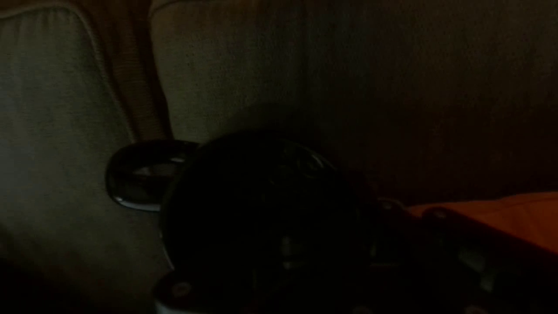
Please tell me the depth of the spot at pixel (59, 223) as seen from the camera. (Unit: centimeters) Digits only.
37.6
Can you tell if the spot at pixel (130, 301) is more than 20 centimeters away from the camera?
Yes
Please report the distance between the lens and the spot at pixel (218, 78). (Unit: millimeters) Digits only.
280
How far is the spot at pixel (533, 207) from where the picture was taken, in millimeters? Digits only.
204
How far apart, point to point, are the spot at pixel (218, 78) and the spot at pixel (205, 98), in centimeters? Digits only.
2.4
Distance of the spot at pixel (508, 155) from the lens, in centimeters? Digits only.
23.6
